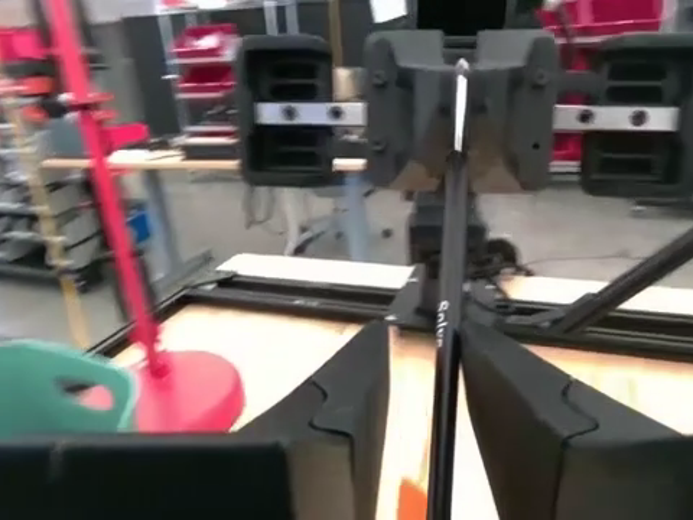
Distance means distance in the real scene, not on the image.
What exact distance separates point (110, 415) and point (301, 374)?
0.204 m

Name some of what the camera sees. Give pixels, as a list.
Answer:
- brush shaft (443, 312)

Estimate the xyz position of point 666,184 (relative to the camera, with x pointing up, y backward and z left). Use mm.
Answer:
(31, -180, -131)

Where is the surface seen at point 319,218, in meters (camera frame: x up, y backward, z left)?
(0.294, -3.392, 0.183)

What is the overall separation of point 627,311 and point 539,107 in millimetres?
460

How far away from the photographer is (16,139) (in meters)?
2.545

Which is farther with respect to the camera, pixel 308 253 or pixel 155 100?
pixel 155 100

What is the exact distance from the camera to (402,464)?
0.380m

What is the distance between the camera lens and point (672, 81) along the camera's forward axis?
17.6 cm

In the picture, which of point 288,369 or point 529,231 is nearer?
point 288,369

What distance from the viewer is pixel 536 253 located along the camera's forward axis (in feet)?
9.216

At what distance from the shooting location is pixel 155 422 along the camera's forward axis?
413 mm

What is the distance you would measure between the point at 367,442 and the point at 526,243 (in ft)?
10.242

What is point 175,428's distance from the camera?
406mm

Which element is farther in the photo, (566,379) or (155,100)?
(155,100)

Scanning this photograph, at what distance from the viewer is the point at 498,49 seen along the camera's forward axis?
165 mm

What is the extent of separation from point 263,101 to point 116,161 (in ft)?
7.607

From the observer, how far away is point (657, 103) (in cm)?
18.0
